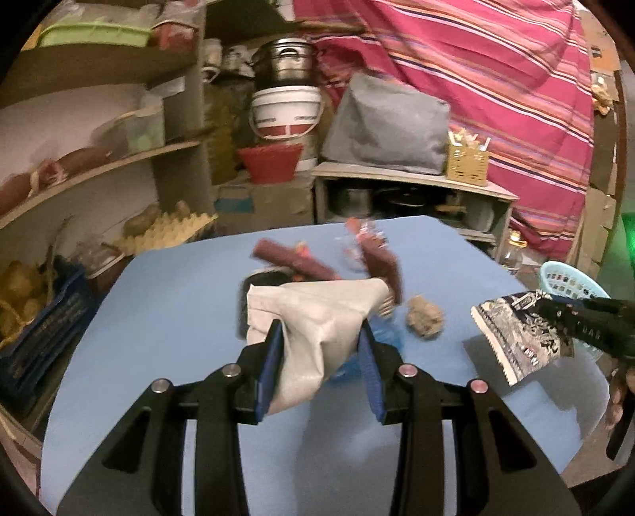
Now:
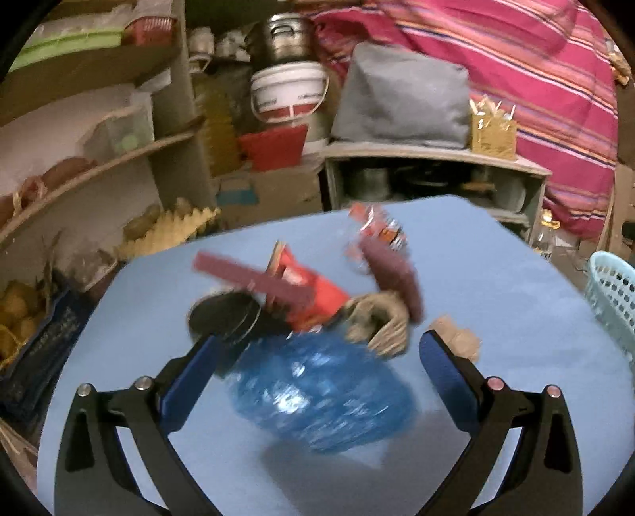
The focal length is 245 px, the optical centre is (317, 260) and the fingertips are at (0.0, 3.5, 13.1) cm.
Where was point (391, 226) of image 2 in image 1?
[379, 235]
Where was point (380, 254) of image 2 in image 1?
[374, 250]
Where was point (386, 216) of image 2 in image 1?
[374, 228]
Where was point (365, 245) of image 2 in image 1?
[363, 244]
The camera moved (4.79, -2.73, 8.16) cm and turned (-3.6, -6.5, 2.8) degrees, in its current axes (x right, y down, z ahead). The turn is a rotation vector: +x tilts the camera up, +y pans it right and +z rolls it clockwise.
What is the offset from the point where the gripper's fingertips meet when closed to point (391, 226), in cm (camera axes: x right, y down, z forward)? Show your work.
In image 1: (379, 235)
Lens distortion: too large to triangulate
Estimated depth ≈ 26.9 cm
Right of the camera ≈ 8.5 cm
Down from the camera ≈ -3.9 cm
From the fingertips = (right, down, depth) - fingertips = (8.5, -3.9, 26.9) - (0.0, 3.5, 13.1) = (8.5, -7.4, 13.8) cm
Between the fingers? no
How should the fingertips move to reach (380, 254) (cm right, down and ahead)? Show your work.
In image 1: (374, 250)
Lens distortion: small
Without the rotation = (374, 250) rotated by (3.6, 6.5, -2.8) degrees = (404, 230)
Shift in x = 404 - 380 = 24 px
Pixels from centre = 404 - 317 = 87 px
Depth = (focal length * move right - pixels from centre * move ahead) / shift = (245 * 4.79 - 87 * 8.16) / 24 = (1173.55 - 709.92) / 24 = 463.63 / 24 = 19.3 cm
Right of the camera = (x - centre x) * depth / focal length = (380 - 317) * 19.3 / 245 = 5.0 cm
Down from the camera = (y - centre y) * depth / focal length = (254 - 260) * 19.3 / 245 = -0.5 cm
From the fingertips = (right, down, depth) - fingertips = (5.0, -0.5, 19.3) - (0.0, 3.5, 13.1) = (5.0, -4.0, 6.2) cm
Between the fingers? no
